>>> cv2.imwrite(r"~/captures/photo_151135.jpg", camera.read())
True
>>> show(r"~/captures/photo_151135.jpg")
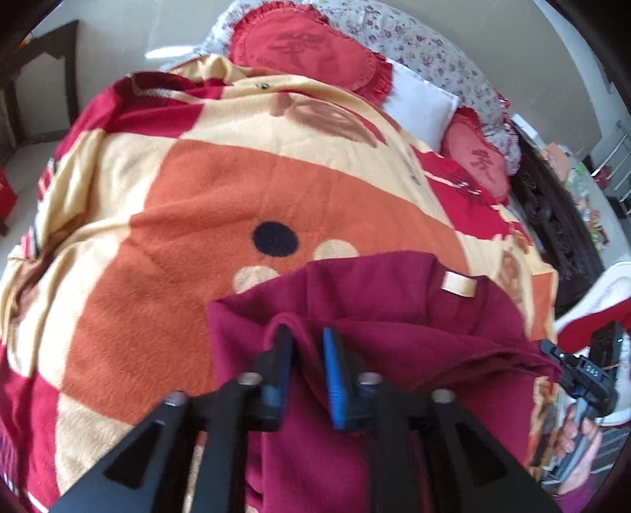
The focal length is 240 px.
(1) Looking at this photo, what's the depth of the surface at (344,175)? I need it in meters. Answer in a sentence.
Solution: From where the picture was taken, the surface at (344,175) is about 0.216 m away.
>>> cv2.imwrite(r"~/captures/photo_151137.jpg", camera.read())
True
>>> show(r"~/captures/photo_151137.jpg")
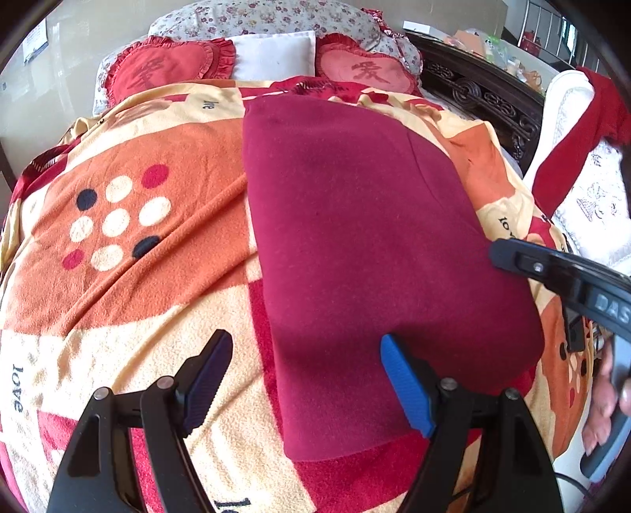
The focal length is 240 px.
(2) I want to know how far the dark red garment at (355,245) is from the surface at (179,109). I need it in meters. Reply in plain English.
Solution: Straight-line distance, the dark red garment at (355,245) to the surface at (179,109): 0.327 m.
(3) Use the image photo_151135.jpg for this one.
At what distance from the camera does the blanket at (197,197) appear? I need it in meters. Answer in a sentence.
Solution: The camera sees the blanket at (197,197) at a depth of 0.163 m.
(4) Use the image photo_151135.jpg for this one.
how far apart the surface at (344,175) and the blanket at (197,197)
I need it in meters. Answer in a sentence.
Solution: The vector from the surface at (344,175) to the blanket at (197,197) has a length of 0.134 m.
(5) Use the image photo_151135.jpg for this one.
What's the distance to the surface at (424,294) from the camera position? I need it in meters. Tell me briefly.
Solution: The camera depth at the surface at (424,294) is 0.194 m.
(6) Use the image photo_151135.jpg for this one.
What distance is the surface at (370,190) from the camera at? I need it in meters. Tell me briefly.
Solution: The camera depth at the surface at (370,190) is 0.220 m.
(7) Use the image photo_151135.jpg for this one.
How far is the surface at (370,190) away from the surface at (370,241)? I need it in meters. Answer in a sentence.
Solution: The 3D distance between the surface at (370,190) and the surface at (370,241) comes to 0.057 m.
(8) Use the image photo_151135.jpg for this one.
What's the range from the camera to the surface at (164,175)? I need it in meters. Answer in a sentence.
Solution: The surface at (164,175) lies at roughly 0.164 m from the camera.
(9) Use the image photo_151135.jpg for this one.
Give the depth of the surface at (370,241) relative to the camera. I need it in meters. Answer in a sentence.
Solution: The distance from the camera to the surface at (370,241) is 0.200 m.
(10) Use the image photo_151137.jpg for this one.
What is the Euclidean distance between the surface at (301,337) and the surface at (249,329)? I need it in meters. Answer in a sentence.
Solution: A string stretched from the surface at (301,337) to the surface at (249,329) would measure 0.059 m.
